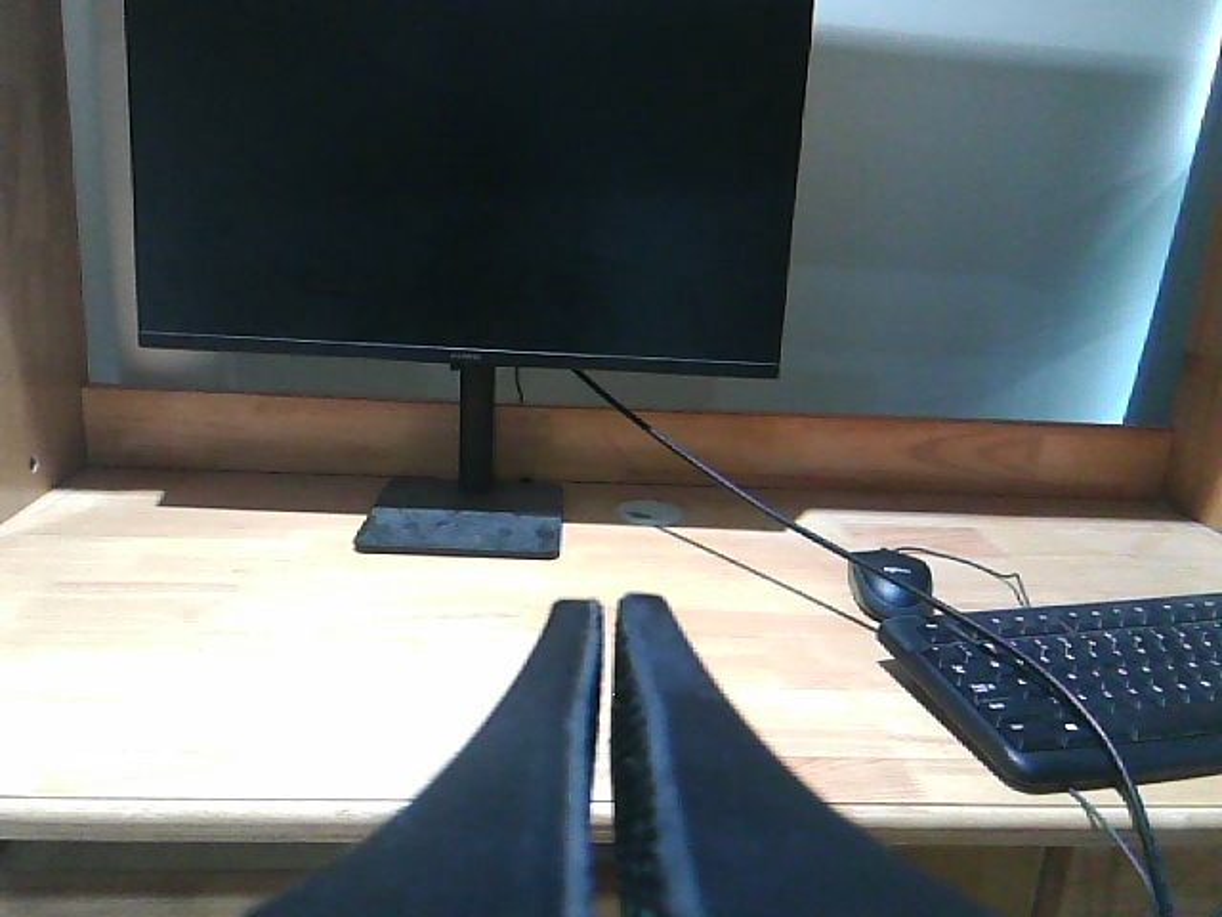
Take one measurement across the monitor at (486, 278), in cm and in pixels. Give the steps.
True size ≈ 52.8 cm
Edges: (136, 278), (787, 278)
Apparent size = 787 - 136 = 651 px
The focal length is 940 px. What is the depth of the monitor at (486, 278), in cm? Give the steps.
Depth = focal length × true size / apparent size = 940 × 52.8 / 651 = 76.2 cm
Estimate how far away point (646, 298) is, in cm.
79.9
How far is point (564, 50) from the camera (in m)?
0.743
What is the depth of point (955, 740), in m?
0.577
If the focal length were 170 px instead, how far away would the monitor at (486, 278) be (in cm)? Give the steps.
Depth = focal length × true size / apparent size = 170 × 52.8 / 651 = 13.8 cm
